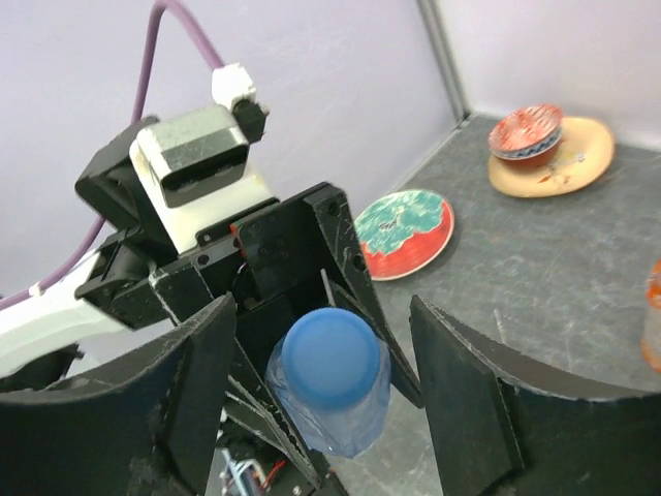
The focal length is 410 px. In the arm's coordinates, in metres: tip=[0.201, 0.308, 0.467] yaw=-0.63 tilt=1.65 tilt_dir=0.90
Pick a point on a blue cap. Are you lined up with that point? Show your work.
Blue cap: pixel (336, 369)
Spot straight below the gripper: below the image
Gap right in the image ~ -0.003 m
Gap up in the image ~ -0.018 m (measured parallel to the ground, though from here the point appears above the landing spot)
Image right, in the arm's axes = (cos(yaw), sin(yaw)) = (cos(-0.63), sin(-0.63)) = (0.808, -0.589)
Image up, in the arm's axes = (-sin(yaw), cos(yaw)) = (0.589, 0.808)
Move = gap right * image right + gap up * image up = -0.003 * (0.808, -0.589) + (-0.018) * (0.589, 0.808) = (-0.013, -0.013) m
Target = tip + move = (0.201, 0.308) + (-0.013, -0.013) = (0.188, 0.295) m
Distance to move = sqrt((-0.013)**2 + (-0.013)**2) = 0.018 m
Lined up (within 0.02 m)? 0.018 < 0.02, so yes
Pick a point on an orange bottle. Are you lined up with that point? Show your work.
Orange bottle: pixel (651, 343)
Spot straight below the gripper: below the image
Gap right in the image ~ 0.186 m
Gap up in the image ~ 0.138 m
Image right, in the arm's axes = (cos(yaw), sin(yaw)) = (cos(-0.63), sin(-0.63)) = (0.808, -0.589)
Image up, in the arm's axes = (-sin(yaw), cos(yaw)) = (0.589, 0.808)
Move = gap right * image right + gap up * image up = 0.186 * (0.808, -0.589) + 0.138 * (0.589, 0.808) = (0.232, 0.002) m
Target = tip + move = (0.201, 0.308) + (0.232, 0.002) = (0.433, 0.310) m
Distance to move = sqrt(0.232**2 + 0.002**2) = 0.232 m
Lined up (within 0.02 m)? 0.232 >= 0.02, so no
